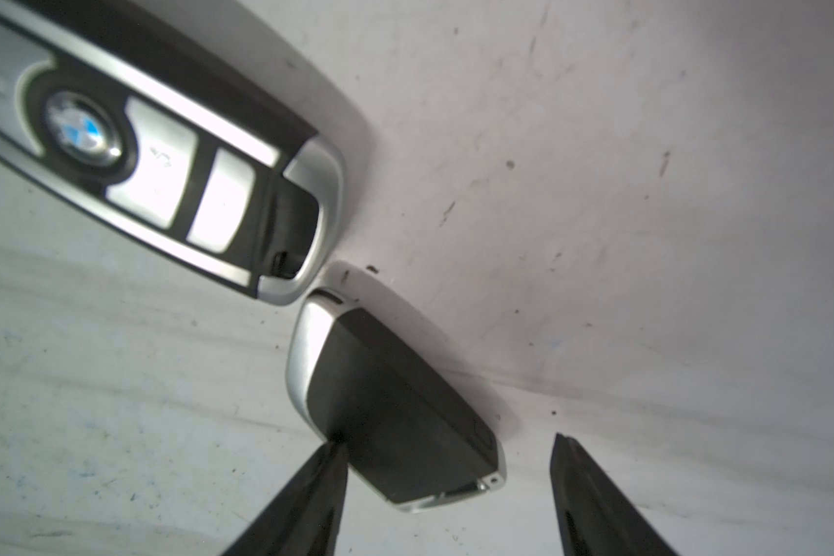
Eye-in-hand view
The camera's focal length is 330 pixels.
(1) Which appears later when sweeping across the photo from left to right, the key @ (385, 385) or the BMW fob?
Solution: the key
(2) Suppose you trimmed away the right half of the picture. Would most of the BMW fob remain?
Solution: yes
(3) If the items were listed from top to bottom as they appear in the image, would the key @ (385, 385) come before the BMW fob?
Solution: no
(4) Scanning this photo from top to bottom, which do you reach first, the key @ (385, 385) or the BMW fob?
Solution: the BMW fob
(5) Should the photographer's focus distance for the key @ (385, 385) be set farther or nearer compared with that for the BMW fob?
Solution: farther
